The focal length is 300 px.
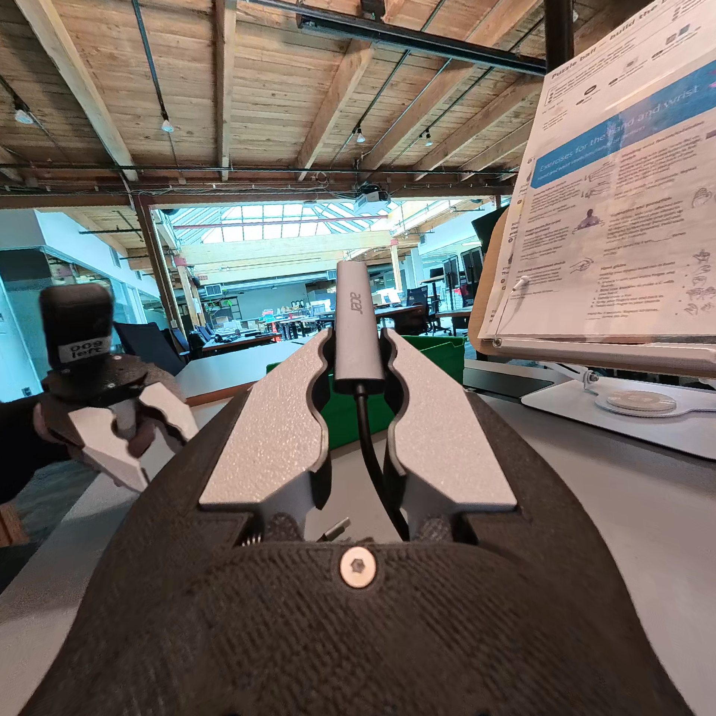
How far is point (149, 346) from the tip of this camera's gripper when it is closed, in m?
1.51

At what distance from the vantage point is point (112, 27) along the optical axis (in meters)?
2.47

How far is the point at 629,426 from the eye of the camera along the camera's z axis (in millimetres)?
328

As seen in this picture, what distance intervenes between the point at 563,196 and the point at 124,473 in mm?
542

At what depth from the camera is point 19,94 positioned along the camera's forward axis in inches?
114.53

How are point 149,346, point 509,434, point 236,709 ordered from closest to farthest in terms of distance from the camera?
point 236,709 → point 509,434 → point 149,346

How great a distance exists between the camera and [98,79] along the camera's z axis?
9.543 ft

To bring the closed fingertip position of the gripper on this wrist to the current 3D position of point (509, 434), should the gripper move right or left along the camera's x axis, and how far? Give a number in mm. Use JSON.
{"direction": "right", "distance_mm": 40}

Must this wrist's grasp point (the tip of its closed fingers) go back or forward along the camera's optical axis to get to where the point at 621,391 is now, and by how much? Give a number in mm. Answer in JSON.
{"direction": "forward", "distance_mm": 262}

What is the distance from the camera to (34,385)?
4141mm

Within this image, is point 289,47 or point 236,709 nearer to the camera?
point 236,709

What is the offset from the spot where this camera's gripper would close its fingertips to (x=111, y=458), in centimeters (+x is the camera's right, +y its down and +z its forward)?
(-19.0, 9.2, 7.9)

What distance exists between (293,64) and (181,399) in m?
4.25

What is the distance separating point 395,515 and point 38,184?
6.09 m

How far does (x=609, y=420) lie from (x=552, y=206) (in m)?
0.27

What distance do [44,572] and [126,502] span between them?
0.09m

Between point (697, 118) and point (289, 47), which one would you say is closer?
point (697, 118)

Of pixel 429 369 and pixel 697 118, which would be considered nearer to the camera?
pixel 429 369

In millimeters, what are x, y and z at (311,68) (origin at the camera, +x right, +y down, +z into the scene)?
(-500, -3122, 3235)

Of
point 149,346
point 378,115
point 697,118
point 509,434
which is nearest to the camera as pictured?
point 509,434

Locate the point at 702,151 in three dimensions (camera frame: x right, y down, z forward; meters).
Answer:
(0.309, -0.185, 0.269)

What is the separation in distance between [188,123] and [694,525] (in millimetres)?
5158

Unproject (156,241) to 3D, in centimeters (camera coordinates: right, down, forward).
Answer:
(-308.8, -178.2, 459.3)

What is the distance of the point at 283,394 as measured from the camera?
9.2 centimetres

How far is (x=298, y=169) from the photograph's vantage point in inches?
181.41

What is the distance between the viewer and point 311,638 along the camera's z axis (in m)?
0.04

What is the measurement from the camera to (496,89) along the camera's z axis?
416.7 cm
